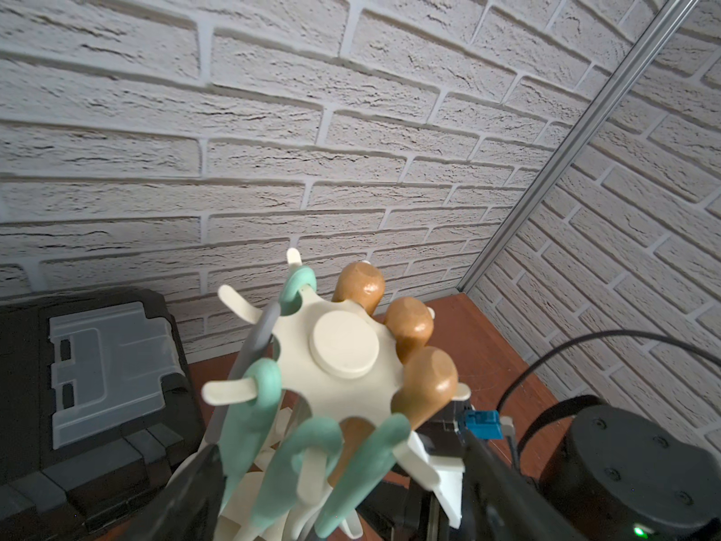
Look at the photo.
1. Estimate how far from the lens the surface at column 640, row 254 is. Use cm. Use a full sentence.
The picture puts the surface at column 640, row 254 at a depth of 60.4 cm.
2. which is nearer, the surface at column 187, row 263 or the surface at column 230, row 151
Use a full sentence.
Between the surface at column 187, row 263 and the surface at column 230, row 151, the lens is nearest to the surface at column 230, row 151.
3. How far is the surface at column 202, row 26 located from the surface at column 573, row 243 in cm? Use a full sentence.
From the surface at column 202, row 26 to the surface at column 573, row 243 it is 75.4 cm.
